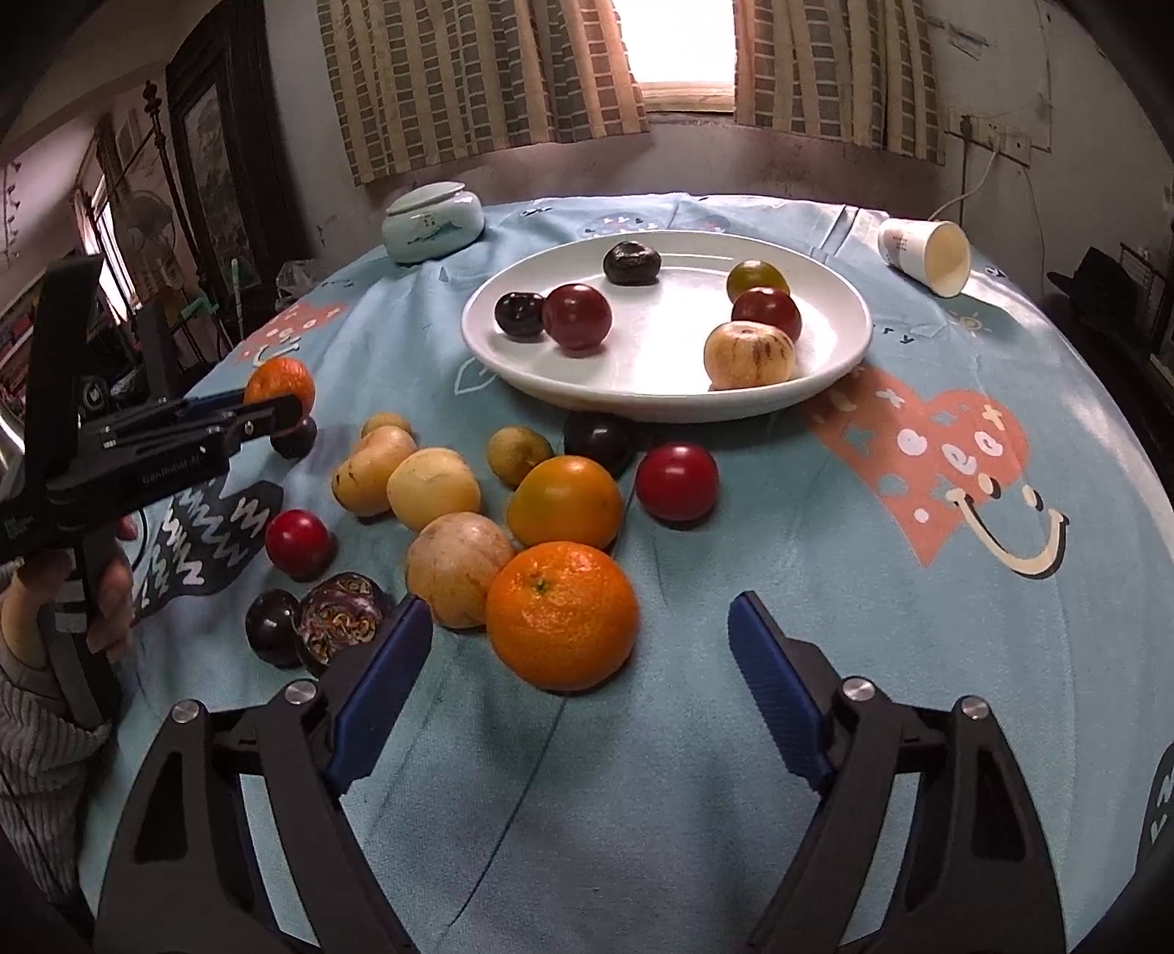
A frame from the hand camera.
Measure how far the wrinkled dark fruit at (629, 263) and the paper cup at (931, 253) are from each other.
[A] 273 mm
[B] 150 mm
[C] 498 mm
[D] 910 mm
[A] 273 mm

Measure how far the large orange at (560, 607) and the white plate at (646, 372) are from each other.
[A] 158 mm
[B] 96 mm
[A] 158 mm

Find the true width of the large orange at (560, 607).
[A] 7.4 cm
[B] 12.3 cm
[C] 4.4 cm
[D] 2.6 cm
[C] 4.4 cm

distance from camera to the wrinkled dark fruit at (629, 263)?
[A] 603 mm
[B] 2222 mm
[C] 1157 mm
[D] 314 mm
[D] 314 mm

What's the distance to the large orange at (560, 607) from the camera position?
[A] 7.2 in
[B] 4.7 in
[B] 4.7 in

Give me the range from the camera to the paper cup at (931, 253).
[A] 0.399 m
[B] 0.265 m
[B] 0.265 m

